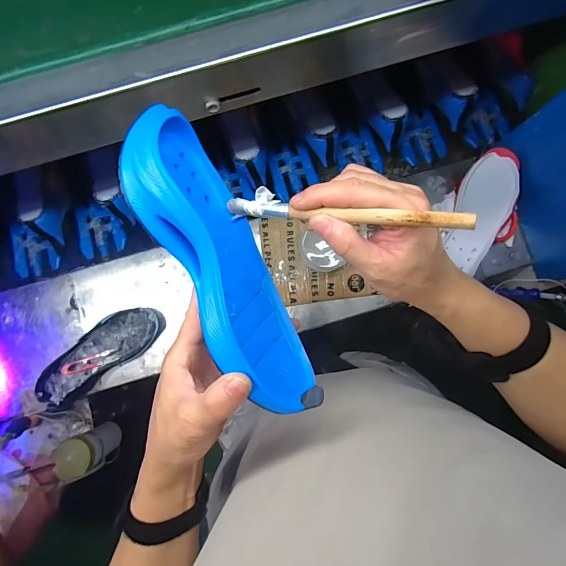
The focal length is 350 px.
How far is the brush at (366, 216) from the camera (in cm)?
24.8
